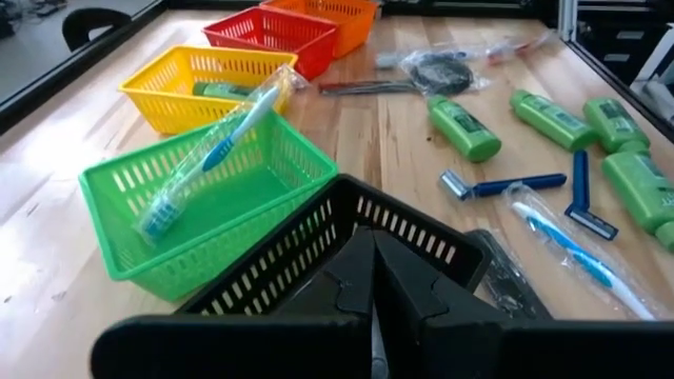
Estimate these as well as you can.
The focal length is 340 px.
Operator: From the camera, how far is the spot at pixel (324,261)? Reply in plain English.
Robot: Along the camera's viewing axis, the spot at pixel (324,261) is 0.261 meters out.
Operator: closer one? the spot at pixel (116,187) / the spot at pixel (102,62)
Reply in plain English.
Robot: Measured from the camera, the closer of the spot at pixel (116,187) and the spot at pixel (102,62) is the spot at pixel (116,187).
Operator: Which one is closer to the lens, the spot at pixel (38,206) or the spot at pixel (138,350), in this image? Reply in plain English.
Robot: Measured from the camera, the closer of the spot at pixel (38,206) and the spot at pixel (138,350) is the spot at pixel (138,350).
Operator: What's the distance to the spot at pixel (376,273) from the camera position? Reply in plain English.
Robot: The spot at pixel (376,273) sits 0.087 meters from the camera.
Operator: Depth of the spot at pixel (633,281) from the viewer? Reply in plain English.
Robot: The distance between the lens and the spot at pixel (633,281) is 0.243 meters.
